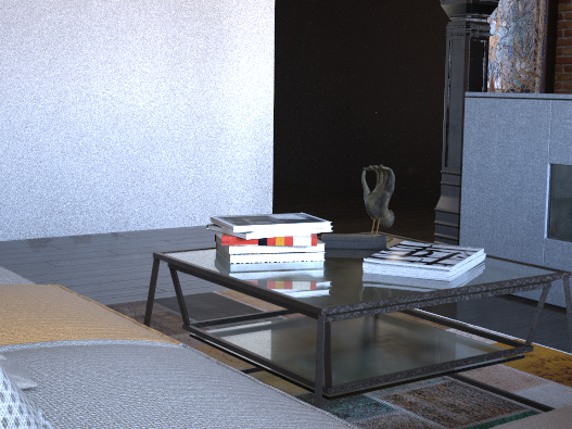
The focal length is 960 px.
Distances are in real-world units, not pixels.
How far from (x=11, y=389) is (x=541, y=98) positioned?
314 centimetres

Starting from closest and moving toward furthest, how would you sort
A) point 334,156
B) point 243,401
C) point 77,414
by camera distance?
point 77,414 → point 243,401 → point 334,156

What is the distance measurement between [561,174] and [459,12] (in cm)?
103

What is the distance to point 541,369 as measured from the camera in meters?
2.89

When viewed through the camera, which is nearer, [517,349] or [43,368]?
[43,368]

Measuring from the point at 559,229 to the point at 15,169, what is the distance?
2.95 meters

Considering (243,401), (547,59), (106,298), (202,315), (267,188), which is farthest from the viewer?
(547,59)

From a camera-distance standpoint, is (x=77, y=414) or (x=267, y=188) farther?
(x=267, y=188)

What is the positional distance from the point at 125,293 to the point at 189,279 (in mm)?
377

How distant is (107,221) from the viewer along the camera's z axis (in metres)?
5.56

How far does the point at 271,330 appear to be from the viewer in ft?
8.50

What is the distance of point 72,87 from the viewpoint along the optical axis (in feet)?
17.6

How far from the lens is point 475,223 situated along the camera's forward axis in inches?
161

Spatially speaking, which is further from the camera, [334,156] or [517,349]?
[334,156]

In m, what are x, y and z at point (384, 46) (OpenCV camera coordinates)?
(0.77, -1.31, 7.47)

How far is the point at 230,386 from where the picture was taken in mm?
1478

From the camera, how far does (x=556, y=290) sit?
3.73 meters

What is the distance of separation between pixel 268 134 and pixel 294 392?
356cm

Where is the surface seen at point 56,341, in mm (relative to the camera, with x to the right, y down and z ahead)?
(-391, 218, 1673)

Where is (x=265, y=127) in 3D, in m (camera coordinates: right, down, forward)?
(-0.13, -0.54, 6.06)

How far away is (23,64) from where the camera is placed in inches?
205

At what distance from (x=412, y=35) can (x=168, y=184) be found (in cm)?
248

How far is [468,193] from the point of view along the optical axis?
4.12 meters
